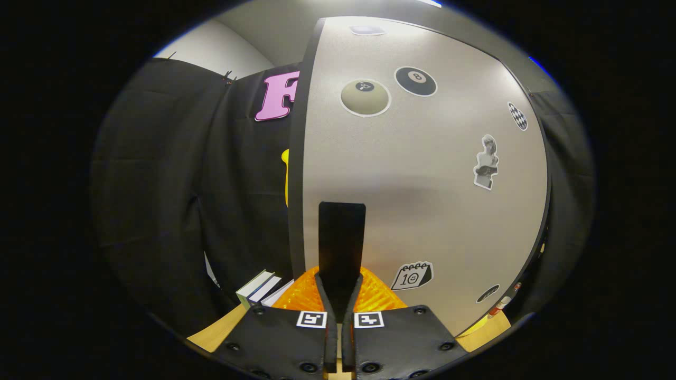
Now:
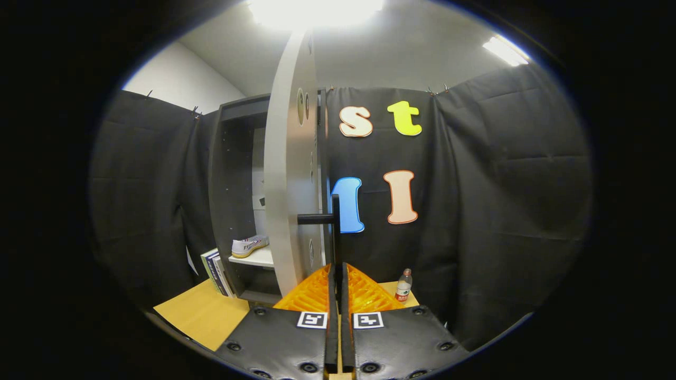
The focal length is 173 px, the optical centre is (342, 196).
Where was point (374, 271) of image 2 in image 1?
hidden
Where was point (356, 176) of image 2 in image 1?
hidden
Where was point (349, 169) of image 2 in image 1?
hidden
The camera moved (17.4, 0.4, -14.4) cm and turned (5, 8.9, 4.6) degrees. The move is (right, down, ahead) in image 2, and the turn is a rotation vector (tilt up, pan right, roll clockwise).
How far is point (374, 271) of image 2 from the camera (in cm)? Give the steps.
In image 1: hidden, so can't triangulate
Estimated depth ≈ 40.7 cm
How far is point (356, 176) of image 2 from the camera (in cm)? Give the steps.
In image 1: hidden, so can't triangulate
Estimated depth ≈ 39.8 cm
